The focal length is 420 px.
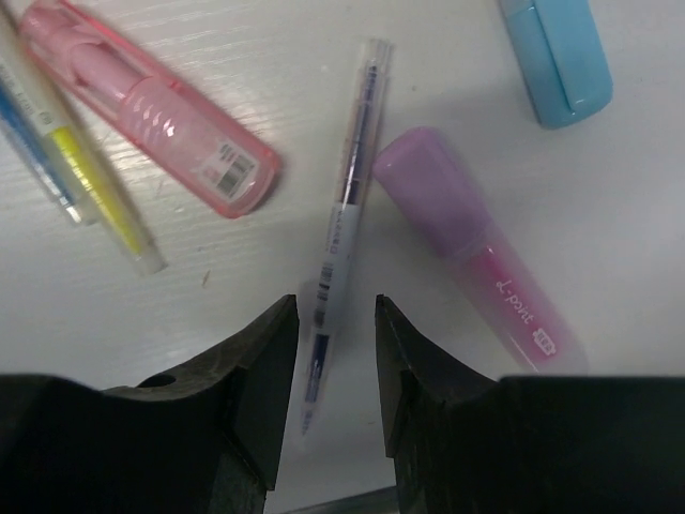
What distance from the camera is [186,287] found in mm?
152

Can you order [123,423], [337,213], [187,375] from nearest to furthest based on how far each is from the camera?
[123,423] < [187,375] < [337,213]

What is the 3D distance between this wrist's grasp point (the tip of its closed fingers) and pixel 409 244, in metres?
0.035

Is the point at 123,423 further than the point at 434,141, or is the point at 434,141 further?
the point at 434,141

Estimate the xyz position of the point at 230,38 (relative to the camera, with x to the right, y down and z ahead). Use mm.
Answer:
(-39, -69, 134)

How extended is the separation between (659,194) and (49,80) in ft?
0.711

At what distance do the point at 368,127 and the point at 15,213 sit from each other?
4.87 inches

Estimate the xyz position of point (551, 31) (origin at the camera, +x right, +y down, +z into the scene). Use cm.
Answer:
(6.1, -6.8, 12.6)

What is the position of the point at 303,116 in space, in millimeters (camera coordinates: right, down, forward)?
(-16, -46, 141)

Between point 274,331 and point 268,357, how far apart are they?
0.39 inches

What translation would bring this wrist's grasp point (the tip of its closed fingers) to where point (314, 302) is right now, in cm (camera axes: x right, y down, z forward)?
(-0.8, -0.1, 0.8)

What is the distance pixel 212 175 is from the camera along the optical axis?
5.18 inches

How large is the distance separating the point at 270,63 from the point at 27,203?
95mm

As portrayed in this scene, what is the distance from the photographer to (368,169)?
0.146m

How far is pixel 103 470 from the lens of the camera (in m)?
0.043

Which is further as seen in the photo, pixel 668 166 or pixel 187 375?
pixel 668 166

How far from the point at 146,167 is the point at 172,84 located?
0.030 metres

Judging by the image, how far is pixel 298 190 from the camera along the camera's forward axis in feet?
0.481

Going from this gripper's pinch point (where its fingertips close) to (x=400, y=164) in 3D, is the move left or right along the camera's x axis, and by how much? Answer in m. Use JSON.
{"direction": "right", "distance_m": 0.021}

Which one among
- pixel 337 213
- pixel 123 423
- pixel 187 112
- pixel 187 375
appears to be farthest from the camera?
pixel 337 213

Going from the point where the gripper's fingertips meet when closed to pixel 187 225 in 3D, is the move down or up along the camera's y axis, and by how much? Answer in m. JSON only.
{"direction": "up", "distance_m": 0.029}

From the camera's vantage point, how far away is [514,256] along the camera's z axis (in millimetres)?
149

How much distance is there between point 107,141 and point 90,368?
3.32 inches

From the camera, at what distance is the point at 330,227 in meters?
0.149

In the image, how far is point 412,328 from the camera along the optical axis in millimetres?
111

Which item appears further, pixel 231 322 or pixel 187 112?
pixel 231 322

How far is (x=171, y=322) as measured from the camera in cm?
15.5
